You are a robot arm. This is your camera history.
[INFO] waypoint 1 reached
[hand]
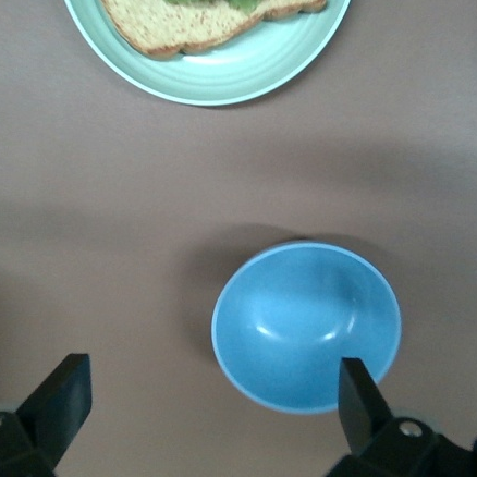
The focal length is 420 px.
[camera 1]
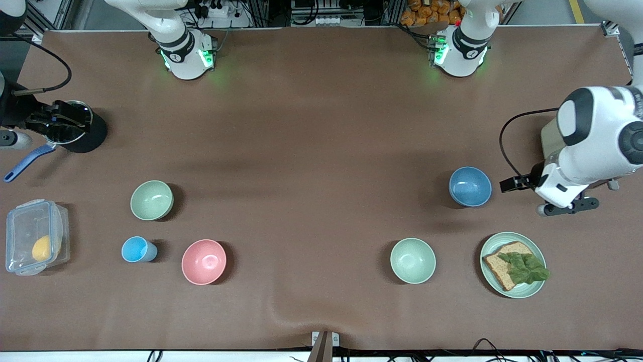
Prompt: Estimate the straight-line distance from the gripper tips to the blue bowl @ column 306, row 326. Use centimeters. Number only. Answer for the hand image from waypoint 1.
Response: 20.1

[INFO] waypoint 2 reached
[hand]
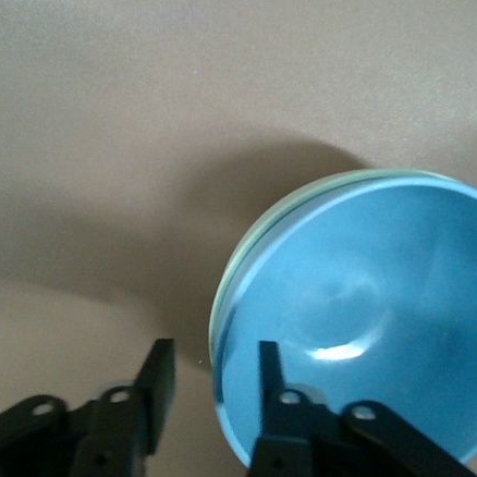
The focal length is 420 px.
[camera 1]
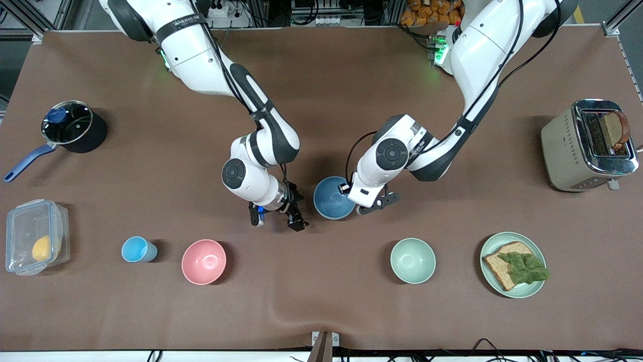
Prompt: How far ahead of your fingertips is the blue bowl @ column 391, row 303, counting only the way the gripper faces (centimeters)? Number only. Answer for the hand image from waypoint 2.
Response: 3.5

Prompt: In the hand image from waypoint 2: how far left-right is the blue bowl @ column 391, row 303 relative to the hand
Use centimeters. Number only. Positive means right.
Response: 8.0

